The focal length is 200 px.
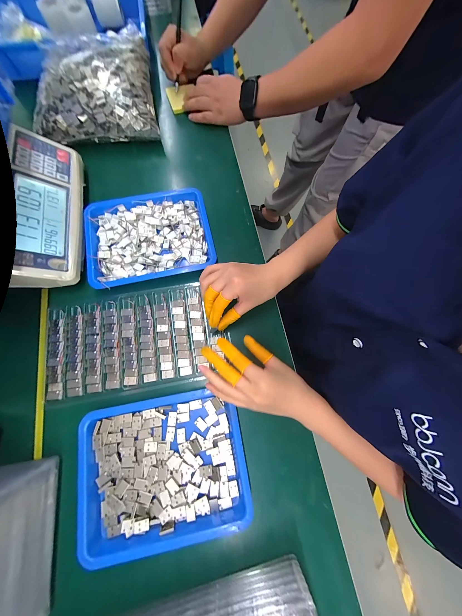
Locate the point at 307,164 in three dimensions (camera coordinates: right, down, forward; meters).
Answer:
(0.303, -0.563, 0.794)

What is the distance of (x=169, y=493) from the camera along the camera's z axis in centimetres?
27.4

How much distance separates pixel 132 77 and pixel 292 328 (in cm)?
57.9

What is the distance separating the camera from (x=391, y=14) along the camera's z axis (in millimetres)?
258

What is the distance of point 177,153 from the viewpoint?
457 millimetres

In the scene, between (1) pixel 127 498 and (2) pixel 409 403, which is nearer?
(2) pixel 409 403

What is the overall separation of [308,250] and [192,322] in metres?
0.22

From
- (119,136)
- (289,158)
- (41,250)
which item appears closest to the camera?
(41,250)

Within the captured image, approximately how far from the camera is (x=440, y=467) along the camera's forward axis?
16.2 centimetres

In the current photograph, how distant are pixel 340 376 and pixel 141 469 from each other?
294 mm

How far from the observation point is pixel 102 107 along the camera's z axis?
1.276ft

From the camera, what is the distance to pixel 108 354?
321mm

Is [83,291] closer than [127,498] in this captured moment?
No

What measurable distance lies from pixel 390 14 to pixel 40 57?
0.66 metres

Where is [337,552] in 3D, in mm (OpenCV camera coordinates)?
(147, 338, 279)

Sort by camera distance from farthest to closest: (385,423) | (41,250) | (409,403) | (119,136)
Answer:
(119,136)
(41,250)
(385,423)
(409,403)

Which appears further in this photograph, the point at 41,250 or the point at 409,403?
the point at 41,250

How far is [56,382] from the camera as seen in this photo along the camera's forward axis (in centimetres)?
30.8

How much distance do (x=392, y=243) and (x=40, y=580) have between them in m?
0.53

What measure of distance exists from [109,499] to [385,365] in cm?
37.0

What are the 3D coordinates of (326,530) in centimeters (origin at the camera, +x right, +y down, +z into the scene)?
(13.3, 31.1, 28.1)

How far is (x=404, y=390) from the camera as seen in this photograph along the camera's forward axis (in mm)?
173

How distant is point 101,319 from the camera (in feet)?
1.11
